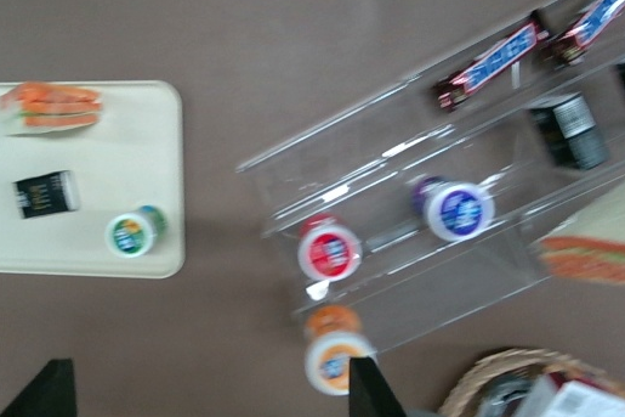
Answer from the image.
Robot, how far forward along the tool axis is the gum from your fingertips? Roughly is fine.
About 16 inches along the axis.
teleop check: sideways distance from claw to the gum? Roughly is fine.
Probably 5 inches left.
